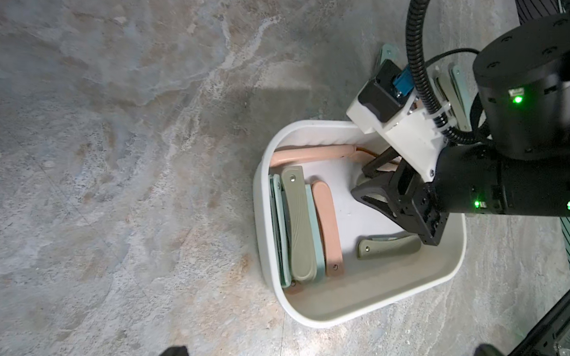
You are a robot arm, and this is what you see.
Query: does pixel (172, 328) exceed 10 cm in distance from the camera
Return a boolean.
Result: True
